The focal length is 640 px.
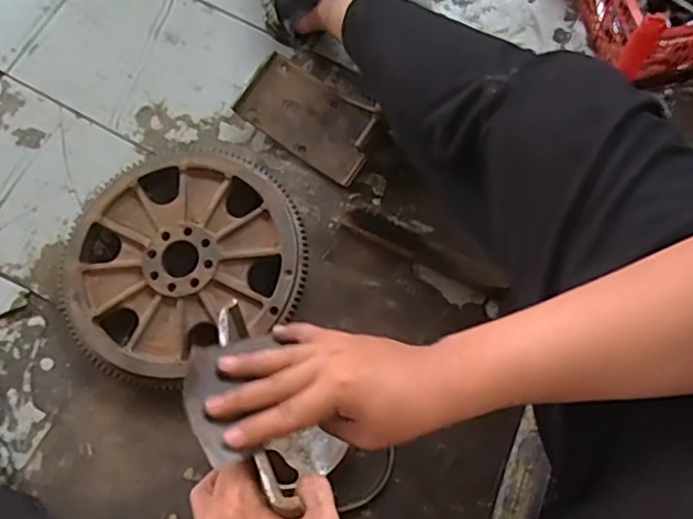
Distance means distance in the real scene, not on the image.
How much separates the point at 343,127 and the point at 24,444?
569 millimetres

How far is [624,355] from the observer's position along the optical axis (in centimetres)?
43.9

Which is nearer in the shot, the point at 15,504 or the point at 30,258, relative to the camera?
the point at 15,504

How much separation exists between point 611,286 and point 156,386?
1.795ft

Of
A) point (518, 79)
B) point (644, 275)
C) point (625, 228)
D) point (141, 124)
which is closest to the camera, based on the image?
point (644, 275)

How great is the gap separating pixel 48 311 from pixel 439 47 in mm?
592

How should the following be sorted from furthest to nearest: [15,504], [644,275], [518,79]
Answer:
[15,504] > [518,79] > [644,275]

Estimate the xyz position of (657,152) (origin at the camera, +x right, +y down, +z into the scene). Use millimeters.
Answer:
(256, -88, 527)

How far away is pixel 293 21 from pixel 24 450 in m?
0.648

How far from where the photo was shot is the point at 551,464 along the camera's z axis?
21.93 inches

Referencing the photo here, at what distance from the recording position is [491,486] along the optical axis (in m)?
0.763

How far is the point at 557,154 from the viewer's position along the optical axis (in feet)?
1.871

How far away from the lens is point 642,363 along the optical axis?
43.7 centimetres

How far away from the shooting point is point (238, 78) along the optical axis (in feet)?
3.036

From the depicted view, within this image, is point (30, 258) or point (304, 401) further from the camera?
point (30, 258)

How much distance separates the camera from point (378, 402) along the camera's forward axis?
0.449 m

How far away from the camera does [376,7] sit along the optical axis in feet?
2.575

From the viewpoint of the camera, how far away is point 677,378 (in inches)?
17.08

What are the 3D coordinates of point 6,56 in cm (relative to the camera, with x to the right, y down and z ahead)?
(-49.3, -29.4, 92.7)

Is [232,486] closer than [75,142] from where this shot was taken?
Yes

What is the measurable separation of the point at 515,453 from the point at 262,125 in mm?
531

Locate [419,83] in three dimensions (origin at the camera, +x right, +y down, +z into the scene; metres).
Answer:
(0.083, -0.200, 0.726)

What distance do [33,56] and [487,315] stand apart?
2.429ft
